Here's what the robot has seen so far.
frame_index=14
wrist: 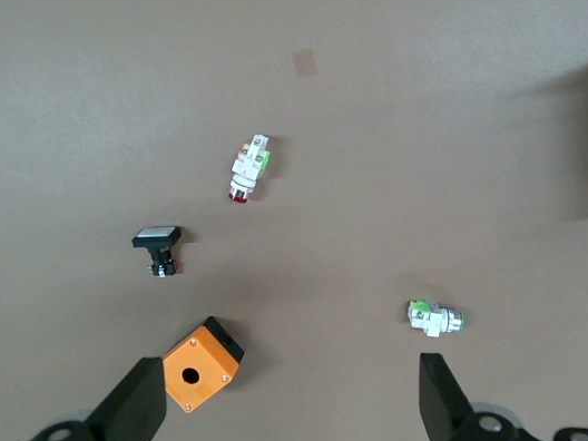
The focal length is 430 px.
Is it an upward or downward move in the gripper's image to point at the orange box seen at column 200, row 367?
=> Looks like down.
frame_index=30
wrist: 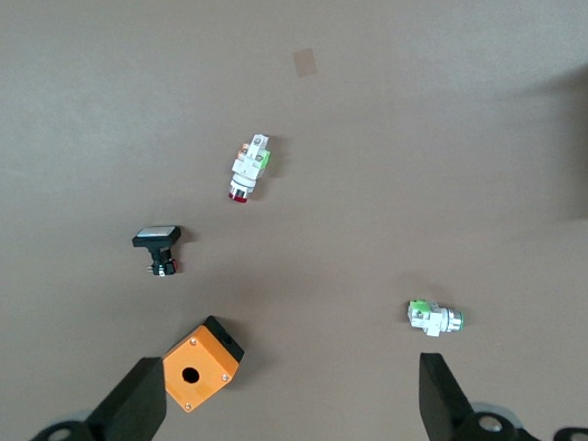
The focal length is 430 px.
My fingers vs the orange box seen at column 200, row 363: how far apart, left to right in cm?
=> Around 13.6 centimetres to the left.
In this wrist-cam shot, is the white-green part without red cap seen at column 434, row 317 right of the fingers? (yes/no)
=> yes
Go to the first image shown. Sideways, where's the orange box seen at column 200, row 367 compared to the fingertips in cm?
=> 13.5 centimetres to the left, roughly.
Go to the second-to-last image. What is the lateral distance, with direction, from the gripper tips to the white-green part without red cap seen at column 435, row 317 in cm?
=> It's 14.5 centimetres to the right.
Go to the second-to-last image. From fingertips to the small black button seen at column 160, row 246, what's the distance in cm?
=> The gap is 40.5 centimetres.
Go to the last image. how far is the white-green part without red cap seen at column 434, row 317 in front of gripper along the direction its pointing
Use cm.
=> 33.9 centimetres in the pointing direction.
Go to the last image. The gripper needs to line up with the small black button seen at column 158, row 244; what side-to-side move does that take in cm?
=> 18.8 centimetres to the left, roughly.
